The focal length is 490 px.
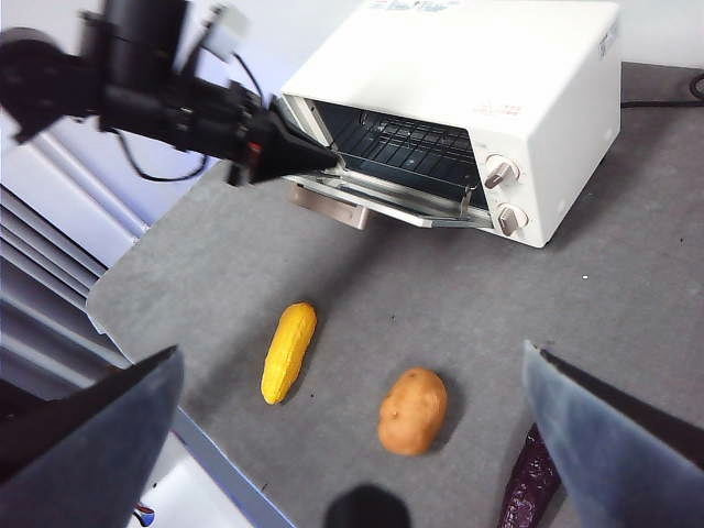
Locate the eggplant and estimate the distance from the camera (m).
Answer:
(534, 484), 0.439 m

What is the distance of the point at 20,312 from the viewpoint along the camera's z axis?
140.5 cm

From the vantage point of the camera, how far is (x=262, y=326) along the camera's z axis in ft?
2.281

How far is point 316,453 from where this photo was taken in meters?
0.559

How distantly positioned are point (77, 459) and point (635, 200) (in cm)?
64.6

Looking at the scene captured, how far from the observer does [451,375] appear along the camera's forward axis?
55.4 centimetres

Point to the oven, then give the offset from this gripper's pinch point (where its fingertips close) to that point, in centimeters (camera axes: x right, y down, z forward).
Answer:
(473, 99), offset (11.2, -18.8, 36.0)

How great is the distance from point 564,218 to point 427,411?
304mm

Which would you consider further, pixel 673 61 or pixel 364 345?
pixel 673 61

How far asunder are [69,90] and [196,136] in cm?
9.8

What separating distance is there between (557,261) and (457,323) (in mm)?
140

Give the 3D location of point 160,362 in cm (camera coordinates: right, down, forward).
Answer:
(-4.5, 2.3, 11.3)

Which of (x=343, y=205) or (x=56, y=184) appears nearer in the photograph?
(x=343, y=205)

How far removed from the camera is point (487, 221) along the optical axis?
0.603 m

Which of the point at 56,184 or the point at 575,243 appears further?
the point at 56,184

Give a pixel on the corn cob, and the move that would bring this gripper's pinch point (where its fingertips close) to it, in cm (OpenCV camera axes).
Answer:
(288, 350), offset (-8.9, 8.2, 47.7)

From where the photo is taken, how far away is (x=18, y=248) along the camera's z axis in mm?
1322

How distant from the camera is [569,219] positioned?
2.020 feet

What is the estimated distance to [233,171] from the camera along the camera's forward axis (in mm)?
476

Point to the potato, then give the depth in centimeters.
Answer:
[415,410], 49.3 centimeters

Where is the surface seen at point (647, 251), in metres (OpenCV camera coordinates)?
(0.319, -0.013, 0.555)
